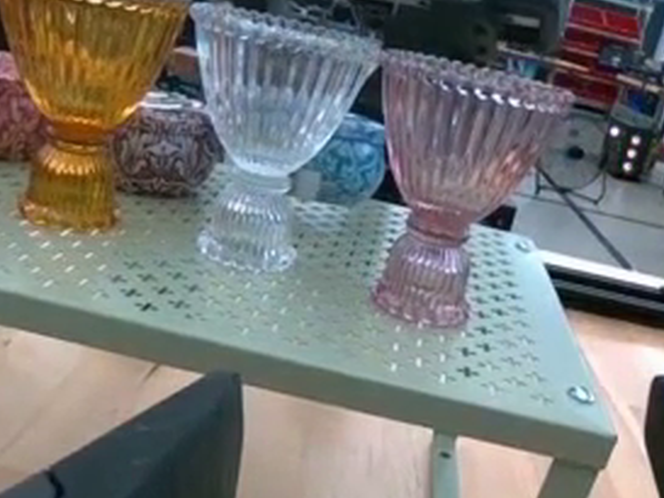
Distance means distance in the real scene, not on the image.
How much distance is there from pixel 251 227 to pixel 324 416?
0.679ft

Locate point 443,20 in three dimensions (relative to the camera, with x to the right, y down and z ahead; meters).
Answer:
(0.053, -0.106, 0.370)

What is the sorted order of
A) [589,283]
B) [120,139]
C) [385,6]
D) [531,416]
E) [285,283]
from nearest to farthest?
[531,416]
[285,283]
[120,139]
[385,6]
[589,283]

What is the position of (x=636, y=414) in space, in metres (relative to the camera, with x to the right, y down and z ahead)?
(0.226, 0.123, 0.566)

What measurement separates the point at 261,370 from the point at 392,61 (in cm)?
10.9

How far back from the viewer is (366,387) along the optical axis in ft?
0.771

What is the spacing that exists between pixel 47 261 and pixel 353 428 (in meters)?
0.250

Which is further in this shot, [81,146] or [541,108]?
[81,146]

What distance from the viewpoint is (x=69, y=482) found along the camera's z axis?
0.073 meters

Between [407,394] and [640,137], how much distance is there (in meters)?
4.559

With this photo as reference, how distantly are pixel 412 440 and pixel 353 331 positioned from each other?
0.229m

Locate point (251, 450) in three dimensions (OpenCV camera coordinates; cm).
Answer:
(-4.3, 10.9, 42.6)

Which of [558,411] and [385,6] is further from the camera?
[385,6]

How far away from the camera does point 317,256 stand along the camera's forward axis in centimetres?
32.5

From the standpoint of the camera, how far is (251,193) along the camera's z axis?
0.300 meters

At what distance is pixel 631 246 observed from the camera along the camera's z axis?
4050 millimetres

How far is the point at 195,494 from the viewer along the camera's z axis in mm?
86

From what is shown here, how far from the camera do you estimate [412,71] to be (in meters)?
0.254

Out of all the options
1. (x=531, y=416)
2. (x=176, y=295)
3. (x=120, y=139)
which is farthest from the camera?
(x=120, y=139)

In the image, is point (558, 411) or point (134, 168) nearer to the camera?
point (558, 411)

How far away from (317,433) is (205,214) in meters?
0.169

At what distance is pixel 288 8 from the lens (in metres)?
0.388

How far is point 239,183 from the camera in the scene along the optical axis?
30.0 centimetres
